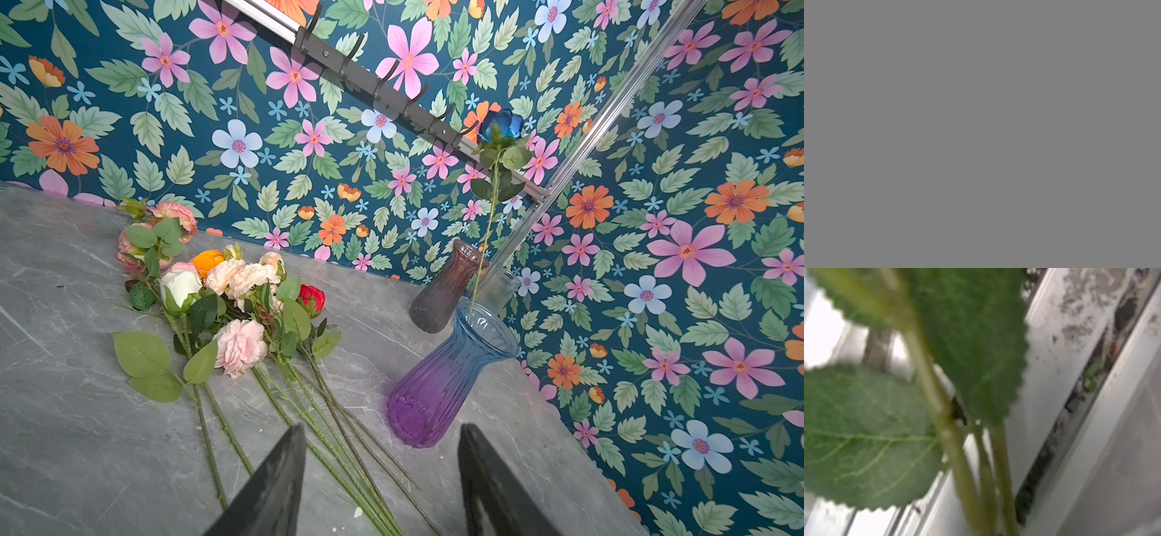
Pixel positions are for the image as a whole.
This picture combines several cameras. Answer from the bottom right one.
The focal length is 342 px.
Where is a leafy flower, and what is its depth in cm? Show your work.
Pixel: (839, 438)
Opposite edges: (805, 488), (867, 367)
Span in the image = √((867 - 805)² + (488 - 367)²) = 136 px
True span ≈ 3.0 cm
Distance = focal length · true span / span in the image = 342 · 3.0 / 136 = 7.5 cm
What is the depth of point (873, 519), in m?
0.097
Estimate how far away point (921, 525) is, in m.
0.101
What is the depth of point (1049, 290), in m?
0.089
